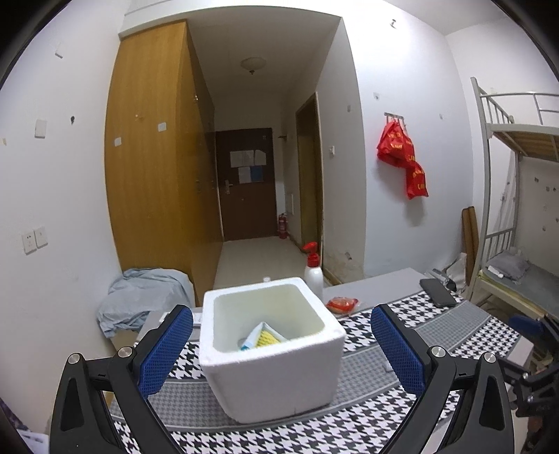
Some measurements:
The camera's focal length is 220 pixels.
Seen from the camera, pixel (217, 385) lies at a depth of 20.3 cm.
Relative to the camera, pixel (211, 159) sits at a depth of 303.9 cm.
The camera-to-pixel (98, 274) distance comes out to 99.3 cm.
